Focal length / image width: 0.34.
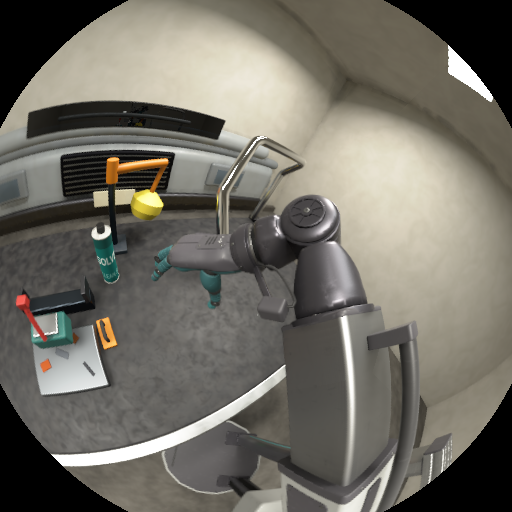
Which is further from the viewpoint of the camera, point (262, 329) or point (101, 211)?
point (101, 211)

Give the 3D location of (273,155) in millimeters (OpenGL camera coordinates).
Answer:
(319, 1830, -2761)

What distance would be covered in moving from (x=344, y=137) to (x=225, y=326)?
3473 mm

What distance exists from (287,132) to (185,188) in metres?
2.013

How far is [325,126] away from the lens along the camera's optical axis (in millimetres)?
2540

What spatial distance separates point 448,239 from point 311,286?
3119mm

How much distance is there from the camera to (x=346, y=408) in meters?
0.071

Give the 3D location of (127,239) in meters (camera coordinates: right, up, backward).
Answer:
(-0.596, 0.077, -0.643)

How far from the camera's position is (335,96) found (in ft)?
6.980

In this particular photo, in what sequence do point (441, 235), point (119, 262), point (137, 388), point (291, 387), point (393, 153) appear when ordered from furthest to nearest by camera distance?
point (393, 153), point (441, 235), point (119, 262), point (137, 388), point (291, 387)

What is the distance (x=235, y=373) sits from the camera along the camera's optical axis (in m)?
0.476

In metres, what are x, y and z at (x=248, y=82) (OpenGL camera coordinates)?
(-0.100, 2.313, -1.460)

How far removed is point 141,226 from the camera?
737 mm

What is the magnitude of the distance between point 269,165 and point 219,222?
2587mm

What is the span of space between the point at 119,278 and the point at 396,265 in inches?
127.43

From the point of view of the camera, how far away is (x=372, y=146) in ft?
6.678

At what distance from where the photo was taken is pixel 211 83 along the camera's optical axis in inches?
50.47

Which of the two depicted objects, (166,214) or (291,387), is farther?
(166,214)

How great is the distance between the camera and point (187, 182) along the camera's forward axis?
2082 millimetres

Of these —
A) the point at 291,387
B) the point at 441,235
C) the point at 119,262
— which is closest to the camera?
the point at 291,387

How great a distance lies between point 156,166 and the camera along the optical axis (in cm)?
52.5

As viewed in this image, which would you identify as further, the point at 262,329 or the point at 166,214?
the point at 166,214

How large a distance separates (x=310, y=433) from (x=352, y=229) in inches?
122.27
